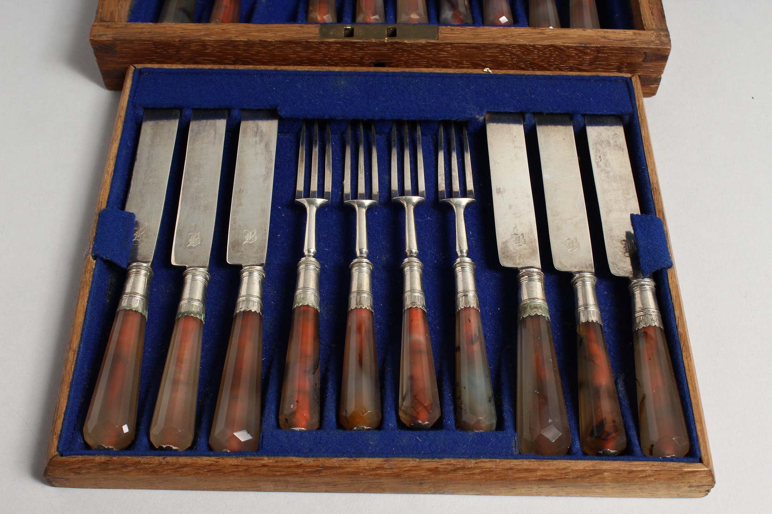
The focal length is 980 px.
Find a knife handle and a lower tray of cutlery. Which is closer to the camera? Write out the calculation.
Knife handle: pixel (538, 374), depth ≈ 48.8 cm
Lower tray of cutlery: pixel (337, 247), depth ≈ 55.1 cm
Comparison: 48.8 < 55.1
Answer: knife handle
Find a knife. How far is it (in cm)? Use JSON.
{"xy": [642, 291], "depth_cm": 51.6}
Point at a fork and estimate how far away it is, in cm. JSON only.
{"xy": [414, 300], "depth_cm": 51.0}
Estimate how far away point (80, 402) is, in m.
0.489
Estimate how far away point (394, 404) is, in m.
0.489
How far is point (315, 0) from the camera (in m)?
0.633
